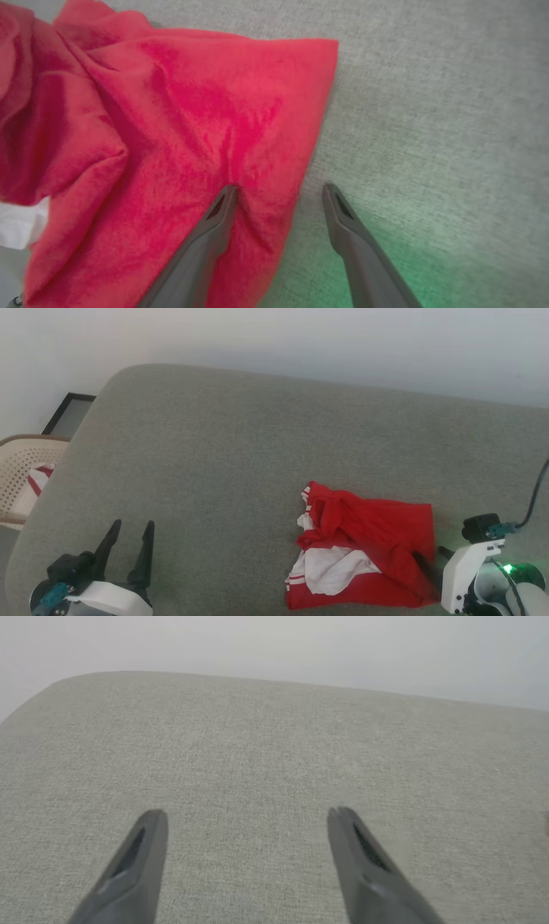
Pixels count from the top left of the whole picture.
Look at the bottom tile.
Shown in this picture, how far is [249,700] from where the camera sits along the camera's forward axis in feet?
1.366

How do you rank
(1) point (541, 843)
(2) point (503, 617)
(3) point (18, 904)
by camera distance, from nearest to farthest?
1. (3) point (18, 904)
2. (1) point (541, 843)
3. (2) point (503, 617)

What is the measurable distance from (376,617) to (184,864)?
1.503 ft

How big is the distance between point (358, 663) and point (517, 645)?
0.229 meters

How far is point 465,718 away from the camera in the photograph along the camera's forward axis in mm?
404

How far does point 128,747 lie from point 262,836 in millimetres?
151

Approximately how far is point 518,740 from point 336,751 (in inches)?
6.81

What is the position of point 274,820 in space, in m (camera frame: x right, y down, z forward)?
(0.000, 0.034, 0.273)

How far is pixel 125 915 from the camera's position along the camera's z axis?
3.02 inches

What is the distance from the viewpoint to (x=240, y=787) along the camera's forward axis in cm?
29.8

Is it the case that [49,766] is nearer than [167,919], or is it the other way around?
[167,919]

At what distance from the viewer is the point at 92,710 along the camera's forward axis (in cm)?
38.1

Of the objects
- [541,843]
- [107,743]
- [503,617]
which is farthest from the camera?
[503,617]

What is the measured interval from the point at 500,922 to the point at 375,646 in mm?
444

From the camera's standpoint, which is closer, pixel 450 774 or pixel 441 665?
pixel 450 774

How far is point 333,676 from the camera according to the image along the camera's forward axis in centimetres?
60.3

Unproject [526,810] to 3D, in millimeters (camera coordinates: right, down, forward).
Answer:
(177, 29, 291)

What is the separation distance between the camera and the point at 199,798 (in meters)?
0.287

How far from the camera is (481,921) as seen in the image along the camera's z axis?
0.224 meters

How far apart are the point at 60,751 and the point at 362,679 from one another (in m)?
0.438

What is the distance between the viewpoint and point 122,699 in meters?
0.405

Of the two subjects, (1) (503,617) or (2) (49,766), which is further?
(1) (503,617)

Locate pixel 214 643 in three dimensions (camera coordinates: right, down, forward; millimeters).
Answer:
(-88, -185, 570)
